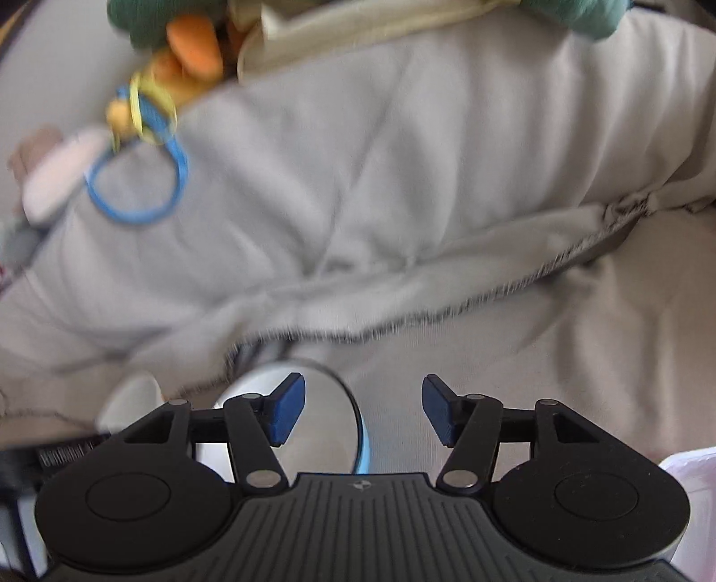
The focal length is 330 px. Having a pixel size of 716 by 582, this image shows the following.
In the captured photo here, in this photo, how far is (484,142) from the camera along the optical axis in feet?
0.974

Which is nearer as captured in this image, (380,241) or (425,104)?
(425,104)

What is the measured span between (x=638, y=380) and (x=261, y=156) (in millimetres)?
406

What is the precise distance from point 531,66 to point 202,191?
37.5 cm

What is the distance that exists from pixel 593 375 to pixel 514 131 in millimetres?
246

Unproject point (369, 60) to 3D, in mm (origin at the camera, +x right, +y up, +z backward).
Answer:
(7, 223, -250)

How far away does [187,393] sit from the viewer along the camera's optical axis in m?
0.368

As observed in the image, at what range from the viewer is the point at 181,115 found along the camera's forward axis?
0.274 m

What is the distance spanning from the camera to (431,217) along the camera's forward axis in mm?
357

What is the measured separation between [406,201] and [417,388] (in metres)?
0.192

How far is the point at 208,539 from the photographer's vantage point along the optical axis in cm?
3.9

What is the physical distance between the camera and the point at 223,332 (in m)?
0.412

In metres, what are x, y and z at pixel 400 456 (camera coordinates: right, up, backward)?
(0.030, -0.123, -0.244)

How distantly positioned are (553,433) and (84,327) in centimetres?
61.8

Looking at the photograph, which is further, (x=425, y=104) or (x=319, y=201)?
(x=319, y=201)

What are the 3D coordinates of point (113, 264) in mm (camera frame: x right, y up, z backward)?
(-359, 53, -380)

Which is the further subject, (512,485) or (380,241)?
(380,241)

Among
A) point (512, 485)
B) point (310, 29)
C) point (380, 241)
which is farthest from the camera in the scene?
point (380, 241)

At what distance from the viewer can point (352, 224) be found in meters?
0.353

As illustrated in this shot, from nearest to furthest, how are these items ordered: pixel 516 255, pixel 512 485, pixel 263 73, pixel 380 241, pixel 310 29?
pixel 512 485, pixel 310 29, pixel 263 73, pixel 516 255, pixel 380 241

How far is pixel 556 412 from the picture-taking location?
0.076 metres

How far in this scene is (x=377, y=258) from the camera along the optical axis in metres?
0.394

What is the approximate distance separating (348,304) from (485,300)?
14.3 cm
